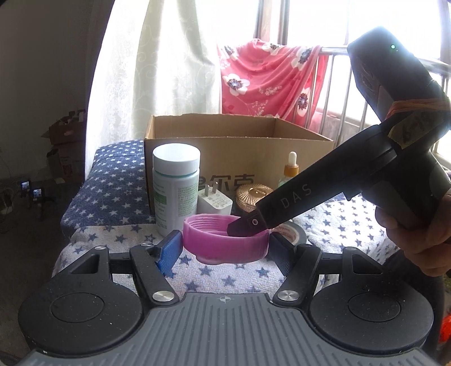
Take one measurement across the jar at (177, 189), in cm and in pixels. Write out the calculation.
Actual span ≈ 4.7 cm
Edges: (153, 189), (198, 189)
Span in pixels = 198 − 153 = 45 px
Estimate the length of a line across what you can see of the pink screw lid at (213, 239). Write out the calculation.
Actual span ≈ 5.2 cm
Edges: (182, 237), (267, 243)
Span in pixels = √((267 − 182)² + (243 − 237)²) = 85 px
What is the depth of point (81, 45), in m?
1.004
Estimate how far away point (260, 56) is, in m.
1.455
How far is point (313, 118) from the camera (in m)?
1.308
